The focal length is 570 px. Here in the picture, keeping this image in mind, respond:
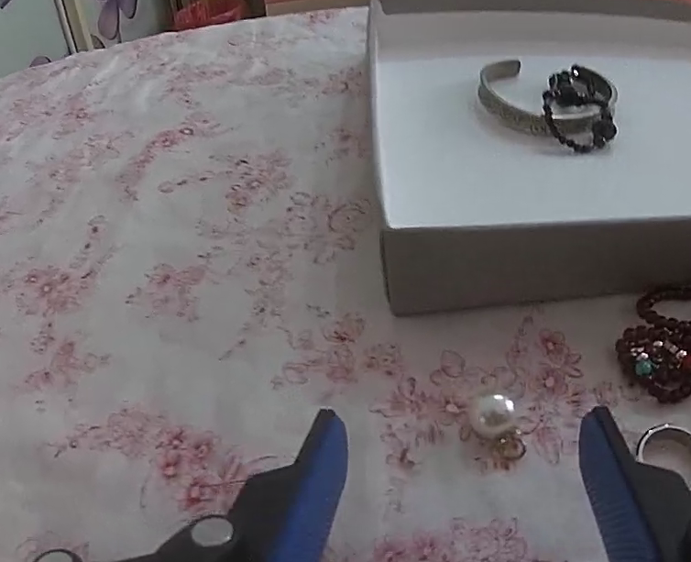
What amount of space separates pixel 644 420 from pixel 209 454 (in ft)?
0.40

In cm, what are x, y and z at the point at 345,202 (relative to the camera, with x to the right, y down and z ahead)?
(0.0, -3.0, 21.4)

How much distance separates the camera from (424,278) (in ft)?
0.52

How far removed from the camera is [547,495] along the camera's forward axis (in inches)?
4.98

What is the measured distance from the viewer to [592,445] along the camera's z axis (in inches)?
4.04

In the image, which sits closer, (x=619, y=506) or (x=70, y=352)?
(x=619, y=506)

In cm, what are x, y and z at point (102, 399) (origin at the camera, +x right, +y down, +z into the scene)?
(-7.9, 3.6, 16.5)

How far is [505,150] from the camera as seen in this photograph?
0.735 ft

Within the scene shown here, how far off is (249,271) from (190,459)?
0.07 metres

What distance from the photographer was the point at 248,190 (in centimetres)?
22.8

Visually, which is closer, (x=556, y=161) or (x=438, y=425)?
(x=438, y=425)

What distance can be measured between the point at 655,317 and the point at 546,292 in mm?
35

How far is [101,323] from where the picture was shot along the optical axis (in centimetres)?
18.7

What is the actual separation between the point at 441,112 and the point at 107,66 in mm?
253

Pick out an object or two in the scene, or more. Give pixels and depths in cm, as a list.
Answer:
- bedspread (102, 256): 21.2 cm

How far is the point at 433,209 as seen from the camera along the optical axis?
203mm

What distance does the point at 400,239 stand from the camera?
0.15 meters
